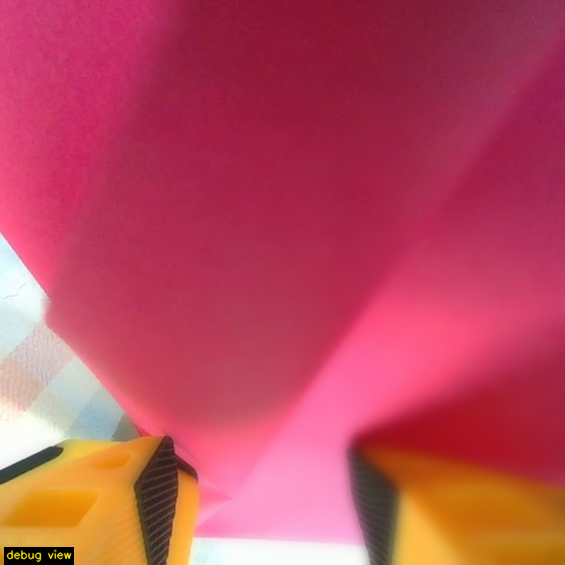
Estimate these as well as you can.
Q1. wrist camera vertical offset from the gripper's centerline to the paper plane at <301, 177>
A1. The TCP, moving up or down in the tool frame to center on the paper plane at <301, 177>, needs to go 6.1 cm up.

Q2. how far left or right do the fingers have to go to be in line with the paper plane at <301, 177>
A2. Lining my fingers up with the paper plane at <301, 177> takes a sideways move of 0.3 cm to the right.

